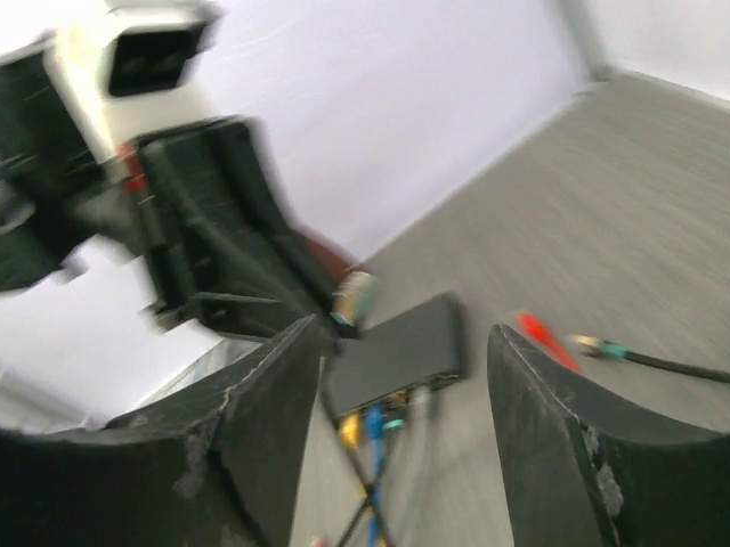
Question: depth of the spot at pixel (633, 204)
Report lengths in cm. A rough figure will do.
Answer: 45 cm

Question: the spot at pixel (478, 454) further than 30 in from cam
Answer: no

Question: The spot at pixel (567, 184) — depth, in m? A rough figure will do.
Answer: 0.53 m

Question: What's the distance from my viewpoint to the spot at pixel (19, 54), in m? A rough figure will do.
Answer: 0.26 m

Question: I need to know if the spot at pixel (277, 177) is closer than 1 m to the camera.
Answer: yes

